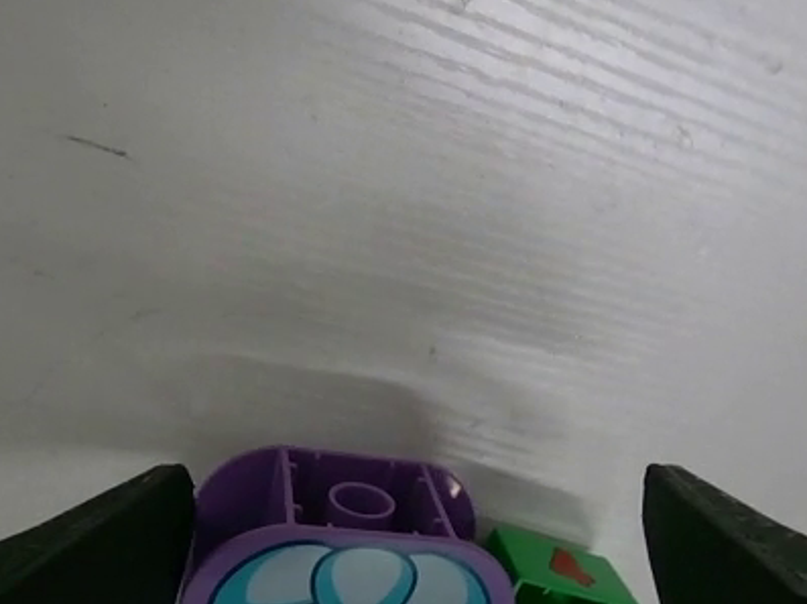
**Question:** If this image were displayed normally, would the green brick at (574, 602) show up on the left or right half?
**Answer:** Right.

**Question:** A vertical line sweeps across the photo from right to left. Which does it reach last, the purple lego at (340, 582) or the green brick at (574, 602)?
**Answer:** The purple lego.

